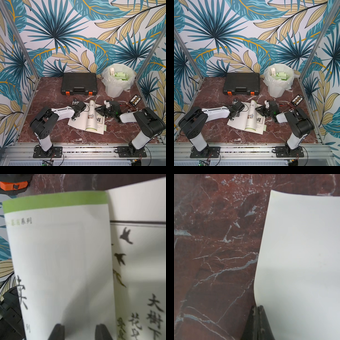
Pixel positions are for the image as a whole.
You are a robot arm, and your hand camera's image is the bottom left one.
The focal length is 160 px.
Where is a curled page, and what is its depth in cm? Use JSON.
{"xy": [59, 261], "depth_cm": 9.7}
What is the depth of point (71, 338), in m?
0.100
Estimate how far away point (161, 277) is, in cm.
8.4
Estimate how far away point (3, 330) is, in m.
0.221
